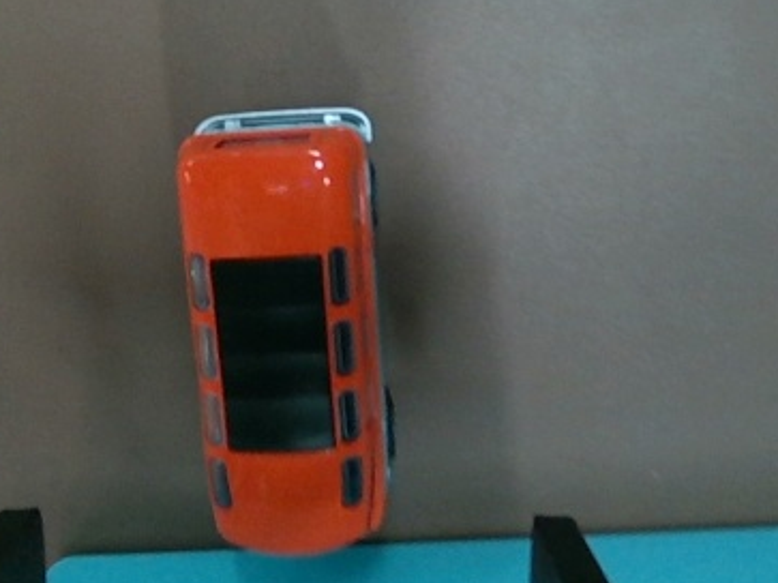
Question: How far forward, along the gripper's axis, is the bus at (281, 359) from the tips of the jaws?
a: 5.8 cm
b: 2.2 cm
c: 3.6 cm
Answer: c: 3.6 cm

Question: Aligning with the bus at (281, 359). Lateral correction? Vertical correction?
a: 0.5 cm left / 2.6 cm down
b: 0.5 cm left / 2.6 cm up
Answer: b: 0.5 cm left / 2.6 cm up

